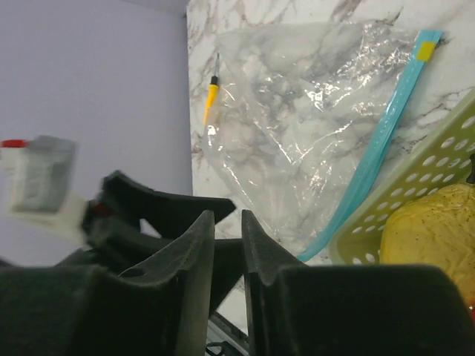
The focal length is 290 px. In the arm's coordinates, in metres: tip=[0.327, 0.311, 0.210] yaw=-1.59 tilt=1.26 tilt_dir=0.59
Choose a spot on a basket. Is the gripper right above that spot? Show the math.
Basket: pixel (438, 165)
Spot straight below the gripper: (368, 208)
Gap right in the picture ≈ 0.034 m
Gap up in the picture ≈ 0.029 m
Picture right, in the arm's axes = (cos(yaw), sin(yaw)) = (cos(-1.59), sin(-1.59)) = (-0.019, -1.000)
Picture up, in the arm's axes = (-sin(yaw), cos(yaw)) = (1.000, -0.019)
Move = gap right · picture right + gap up · picture up = 0.034 · (-0.019, -1.000) + 0.029 · (1.000, -0.019) = (0.028, -0.035) m
New position = tip + move = (0.327, 0.311) + (0.028, -0.035) = (0.355, 0.276) m
Length of the move = √(0.028² + (-0.035)²) = 0.045 m
Lined up (within 0.02 m)? 0.045 ≥ 0.02, so no
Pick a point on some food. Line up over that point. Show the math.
Food: pixel (431, 230)
Spot straight below the gripper: (368, 208)
Gap right in the picture ≈ 0.034 m
Gap up in the picture ≈ -0.013 m
Picture right, in the arm's axes = (cos(yaw), sin(yaw)) = (cos(-1.59), sin(-1.59)) = (-0.019, -1.000)
Picture up, in the arm's axes = (-sin(yaw), cos(yaw)) = (1.000, -0.019)
Move = gap right · picture right + gap up · picture up = 0.034 · (-0.019, -1.000) + (-0.013) · (1.000, -0.019) = (-0.014, -0.034) m
New position = tip + move = (0.327, 0.311) + (-0.014, -0.034) = (0.313, 0.277) m
Length of the move = √((-0.014)² + (-0.034)²) = 0.037 m
Lined up before moving (within 0.02 m)? 0.037 ≥ 0.02, so no
